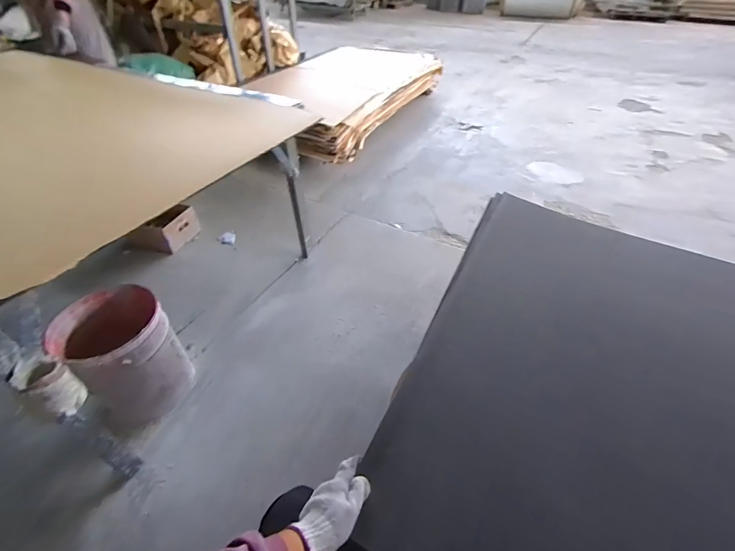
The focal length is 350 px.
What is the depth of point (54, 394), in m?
0.801
